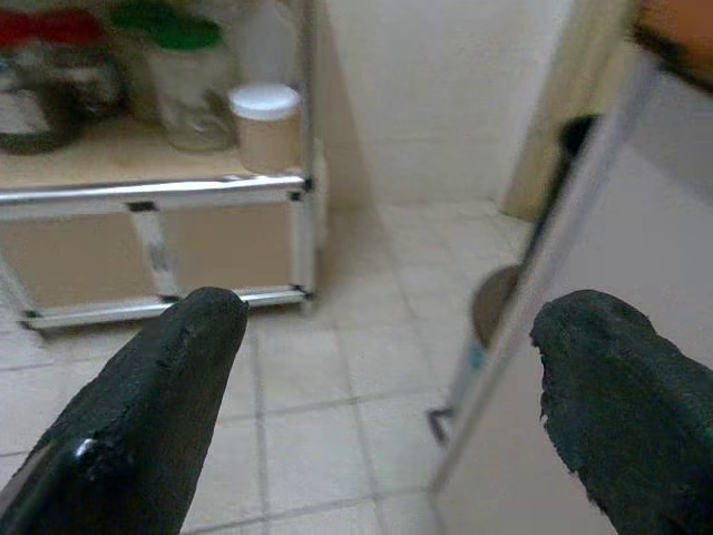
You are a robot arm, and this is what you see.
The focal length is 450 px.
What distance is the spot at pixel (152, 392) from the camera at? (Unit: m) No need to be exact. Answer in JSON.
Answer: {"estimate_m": 0.06}
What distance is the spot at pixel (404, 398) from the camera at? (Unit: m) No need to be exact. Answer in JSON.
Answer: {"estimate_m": 0.90}
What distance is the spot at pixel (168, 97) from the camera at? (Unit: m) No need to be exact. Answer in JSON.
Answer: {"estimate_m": 0.82}
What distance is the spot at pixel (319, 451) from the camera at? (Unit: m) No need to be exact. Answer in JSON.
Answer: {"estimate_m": 0.82}
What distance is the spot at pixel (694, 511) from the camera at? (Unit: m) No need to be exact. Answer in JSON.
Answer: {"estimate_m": 0.06}
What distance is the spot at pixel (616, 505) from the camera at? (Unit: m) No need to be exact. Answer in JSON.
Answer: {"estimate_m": 0.07}
